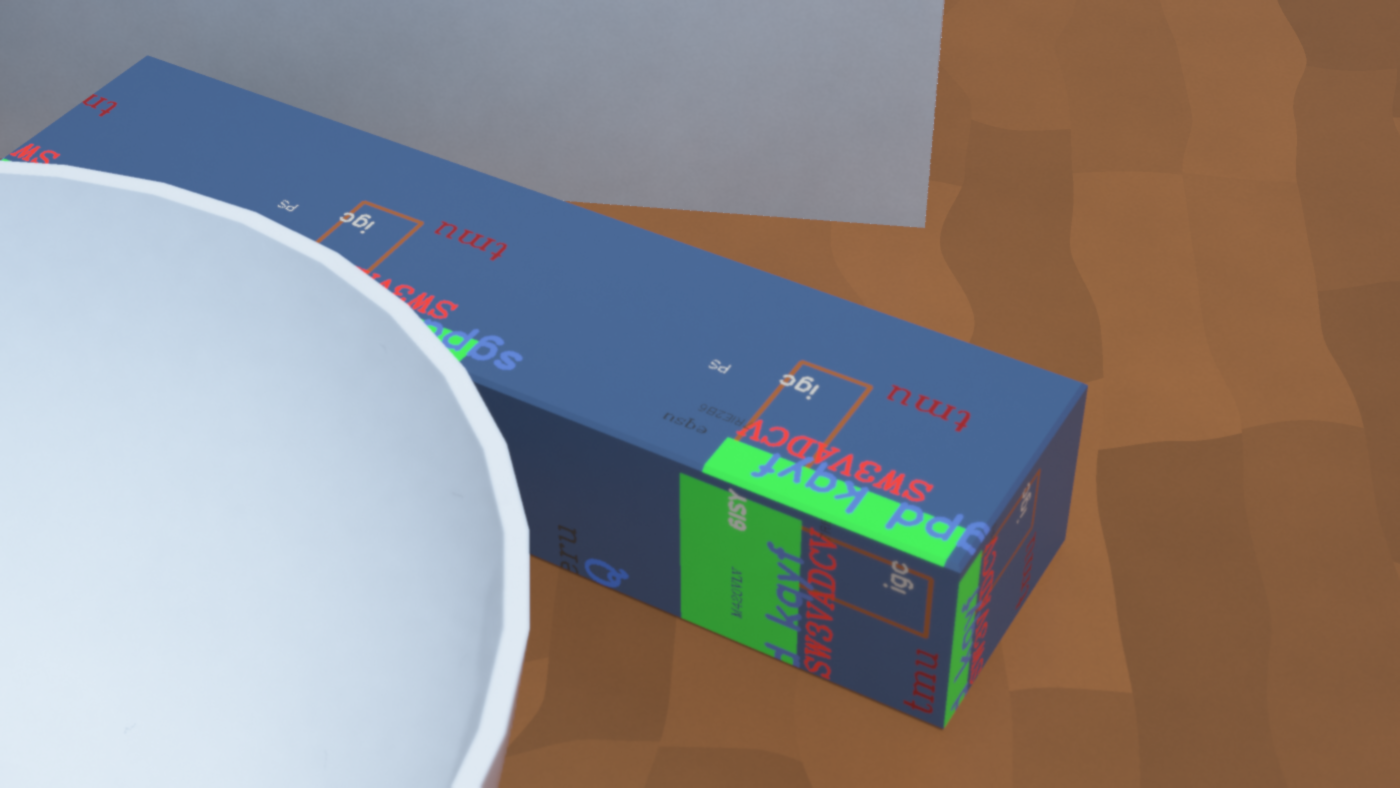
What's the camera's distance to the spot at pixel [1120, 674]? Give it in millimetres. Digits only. 363
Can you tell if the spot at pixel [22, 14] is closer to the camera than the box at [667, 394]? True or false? false
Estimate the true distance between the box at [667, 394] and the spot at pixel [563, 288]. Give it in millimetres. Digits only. 33
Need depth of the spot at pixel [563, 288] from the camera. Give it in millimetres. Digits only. 380
